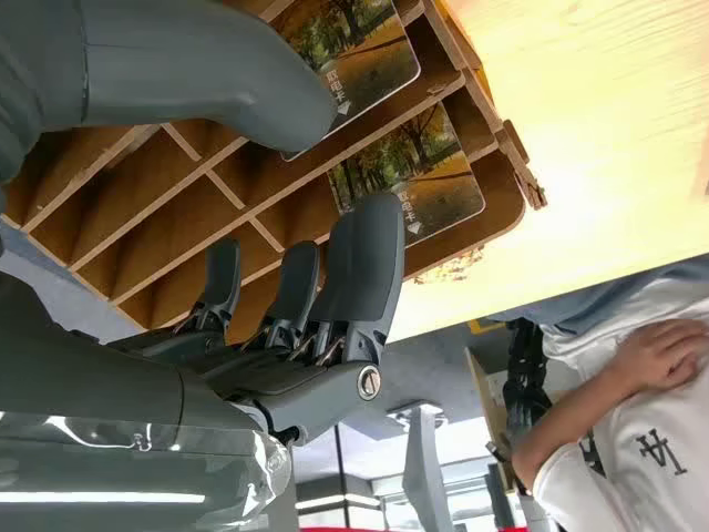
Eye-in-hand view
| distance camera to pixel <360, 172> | 7 inches |
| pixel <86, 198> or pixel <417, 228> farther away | Pixel <86, 198> |
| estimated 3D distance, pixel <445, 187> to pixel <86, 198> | 7 inches |
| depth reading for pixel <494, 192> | 7 inches |
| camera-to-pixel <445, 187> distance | 6 inches |
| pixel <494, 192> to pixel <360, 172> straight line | 2 inches |
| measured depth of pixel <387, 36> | 5 inches |
